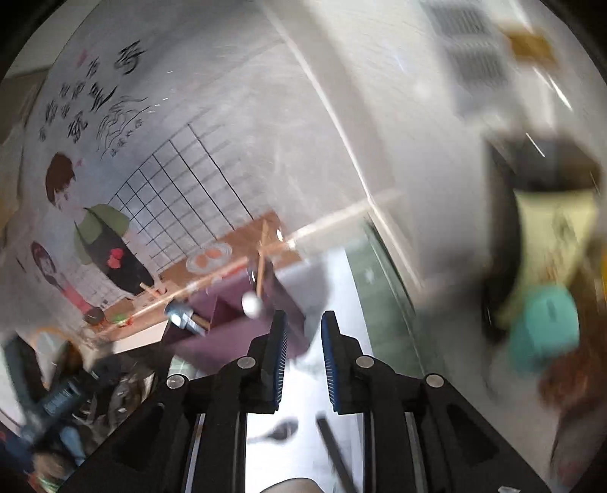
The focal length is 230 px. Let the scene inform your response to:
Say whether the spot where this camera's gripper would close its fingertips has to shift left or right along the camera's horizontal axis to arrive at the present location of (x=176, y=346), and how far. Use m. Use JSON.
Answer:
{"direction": "left", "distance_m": 0.165}

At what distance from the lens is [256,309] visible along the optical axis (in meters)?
0.225

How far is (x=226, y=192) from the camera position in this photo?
349mm

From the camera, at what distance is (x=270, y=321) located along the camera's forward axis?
0.783ft

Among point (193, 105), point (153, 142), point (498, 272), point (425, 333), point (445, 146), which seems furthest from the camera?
point (153, 142)

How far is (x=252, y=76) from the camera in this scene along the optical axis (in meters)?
0.240

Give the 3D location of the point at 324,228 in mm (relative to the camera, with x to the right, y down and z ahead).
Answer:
(36, -49, 388)

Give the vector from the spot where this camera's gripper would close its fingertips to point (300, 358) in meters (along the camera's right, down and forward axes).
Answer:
(-0.004, 0.094, 0.156)

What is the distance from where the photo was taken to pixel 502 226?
0.458 ft

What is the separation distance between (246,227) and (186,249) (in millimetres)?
134

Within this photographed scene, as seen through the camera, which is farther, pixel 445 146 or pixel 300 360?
pixel 300 360

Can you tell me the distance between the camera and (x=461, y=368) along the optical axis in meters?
0.178

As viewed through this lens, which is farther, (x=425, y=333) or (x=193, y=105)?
(x=193, y=105)

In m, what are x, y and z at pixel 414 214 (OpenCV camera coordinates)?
(0.086, -0.034, 0.164)

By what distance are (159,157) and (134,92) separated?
129 millimetres

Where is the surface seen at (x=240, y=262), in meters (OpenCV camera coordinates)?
(-0.117, 0.008, 0.430)

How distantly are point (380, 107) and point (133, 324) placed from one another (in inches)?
30.21

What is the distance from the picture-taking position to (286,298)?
11.42 inches

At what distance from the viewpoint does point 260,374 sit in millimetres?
70

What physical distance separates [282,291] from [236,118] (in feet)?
0.814

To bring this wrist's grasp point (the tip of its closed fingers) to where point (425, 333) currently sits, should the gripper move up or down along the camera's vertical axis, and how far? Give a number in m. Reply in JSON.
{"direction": "down", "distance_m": 0.037}

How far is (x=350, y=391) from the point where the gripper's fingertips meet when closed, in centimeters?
6.6

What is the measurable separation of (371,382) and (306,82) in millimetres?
334

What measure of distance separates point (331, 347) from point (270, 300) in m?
0.161

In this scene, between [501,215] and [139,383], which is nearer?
[501,215]

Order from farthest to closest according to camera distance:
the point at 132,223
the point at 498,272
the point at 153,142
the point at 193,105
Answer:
the point at 132,223 → the point at 153,142 → the point at 193,105 → the point at 498,272

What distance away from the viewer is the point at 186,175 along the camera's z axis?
0.324 m
